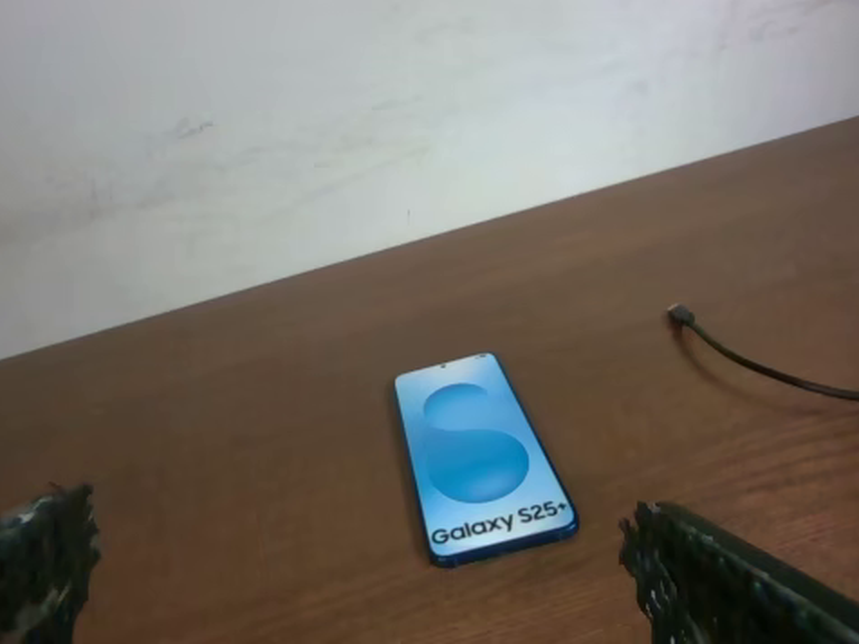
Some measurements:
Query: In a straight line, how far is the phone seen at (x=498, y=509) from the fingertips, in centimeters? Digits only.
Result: 22.3
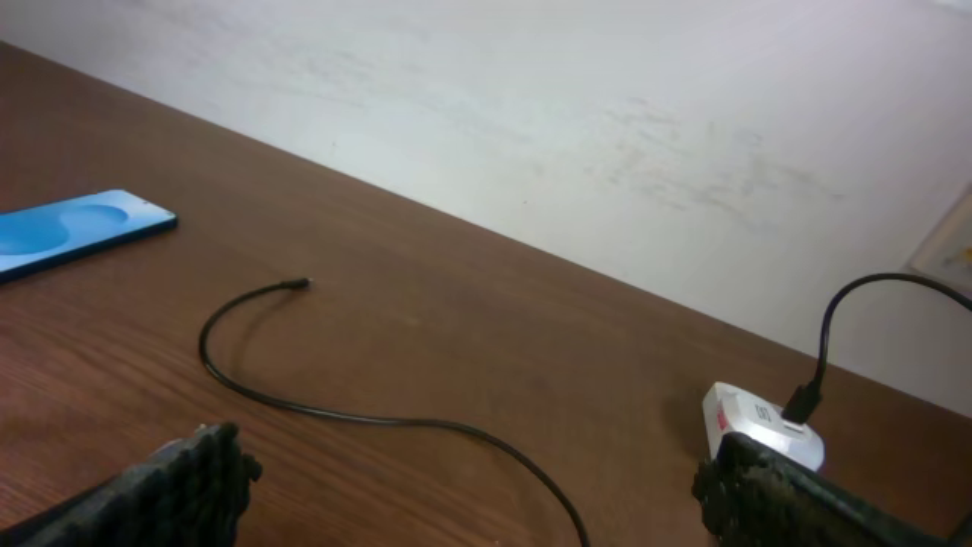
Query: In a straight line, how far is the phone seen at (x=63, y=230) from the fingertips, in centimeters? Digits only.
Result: 43.9
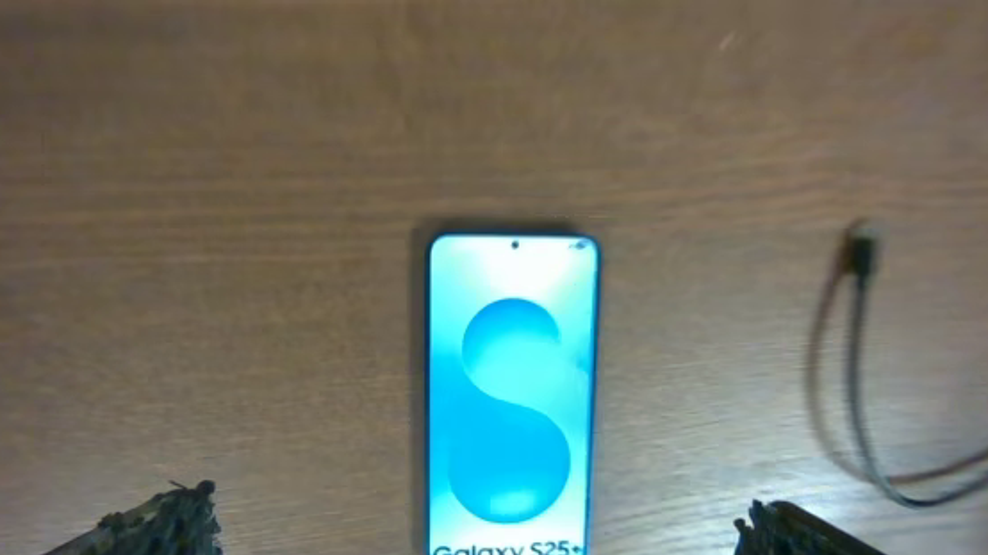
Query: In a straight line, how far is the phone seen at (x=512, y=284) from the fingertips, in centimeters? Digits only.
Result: 16.1
